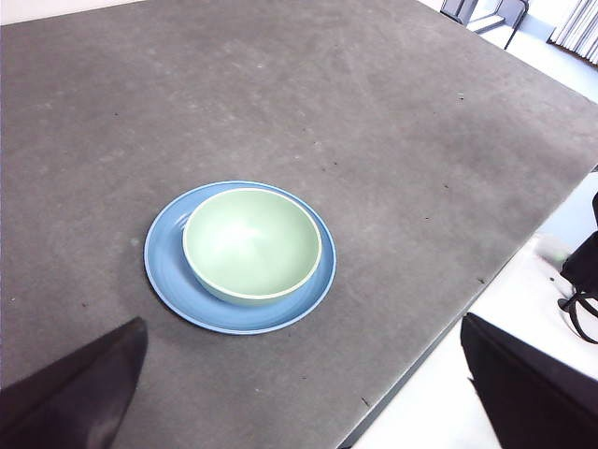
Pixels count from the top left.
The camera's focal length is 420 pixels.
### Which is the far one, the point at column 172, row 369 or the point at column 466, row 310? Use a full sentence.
Measured from the camera, the farther of the point at column 172, row 369 and the point at column 466, row 310 is the point at column 466, row 310.

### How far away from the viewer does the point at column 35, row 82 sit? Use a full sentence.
The depth of the point at column 35, row 82 is 23.4 inches.

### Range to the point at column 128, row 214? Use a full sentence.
The point at column 128, row 214 appears at a camera distance of 18.9 inches.

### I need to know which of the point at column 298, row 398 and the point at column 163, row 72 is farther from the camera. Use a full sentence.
Given the point at column 298, row 398 and the point at column 163, row 72, the farther one from the lens is the point at column 163, row 72.

